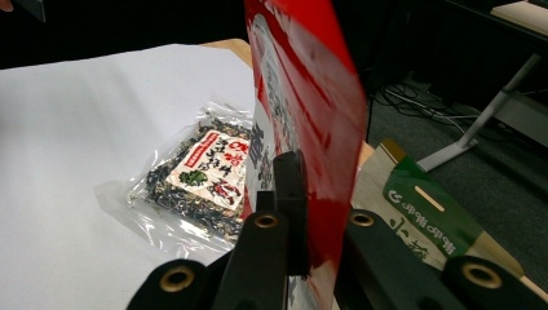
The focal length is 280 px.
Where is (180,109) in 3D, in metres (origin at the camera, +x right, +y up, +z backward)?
(-0.162, 0.080, -0.487)

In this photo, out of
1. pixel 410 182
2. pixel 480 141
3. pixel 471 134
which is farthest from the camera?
pixel 480 141

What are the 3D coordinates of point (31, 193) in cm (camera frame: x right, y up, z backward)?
(-29.8, -4.7, -34.4)

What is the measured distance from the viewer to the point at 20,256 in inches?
11.52

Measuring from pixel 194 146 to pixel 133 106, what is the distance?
160 mm

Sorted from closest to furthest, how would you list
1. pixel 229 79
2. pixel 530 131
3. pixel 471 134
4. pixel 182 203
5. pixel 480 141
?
pixel 182 203, pixel 229 79, pixel 530 131, pixel 471 134, pixel 480 141

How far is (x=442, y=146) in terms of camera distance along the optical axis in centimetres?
157.5

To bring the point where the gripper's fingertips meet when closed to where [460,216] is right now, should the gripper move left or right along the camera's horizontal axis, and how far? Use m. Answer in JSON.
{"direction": "right", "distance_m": 0.113}

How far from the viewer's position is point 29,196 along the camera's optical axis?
340 mm

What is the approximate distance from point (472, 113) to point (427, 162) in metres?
0.705

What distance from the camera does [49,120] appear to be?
43.0cm

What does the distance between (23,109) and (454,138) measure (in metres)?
1.882

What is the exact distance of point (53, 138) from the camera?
1.332ft

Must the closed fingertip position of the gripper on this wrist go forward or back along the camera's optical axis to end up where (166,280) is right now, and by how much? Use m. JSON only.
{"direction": "back", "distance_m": 0.057}

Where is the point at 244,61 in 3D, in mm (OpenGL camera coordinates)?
(-66, 214, -640)

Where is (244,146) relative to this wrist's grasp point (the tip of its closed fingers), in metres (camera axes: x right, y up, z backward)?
(-0.052, 0.019, -0.309)

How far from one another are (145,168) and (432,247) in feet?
1.155

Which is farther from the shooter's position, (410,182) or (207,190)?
(207,190)

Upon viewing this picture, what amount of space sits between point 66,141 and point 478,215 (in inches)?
60.27

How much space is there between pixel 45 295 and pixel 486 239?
14.70 inches

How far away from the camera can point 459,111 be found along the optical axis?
1.821m

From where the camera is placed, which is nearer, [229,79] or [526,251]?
[229,79]

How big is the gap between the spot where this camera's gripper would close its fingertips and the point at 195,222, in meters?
0.253

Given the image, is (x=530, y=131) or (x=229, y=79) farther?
(x=530, y=131)

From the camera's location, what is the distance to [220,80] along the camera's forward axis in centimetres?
56.4

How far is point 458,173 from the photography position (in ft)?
4.695

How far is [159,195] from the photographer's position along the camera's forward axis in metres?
0.345
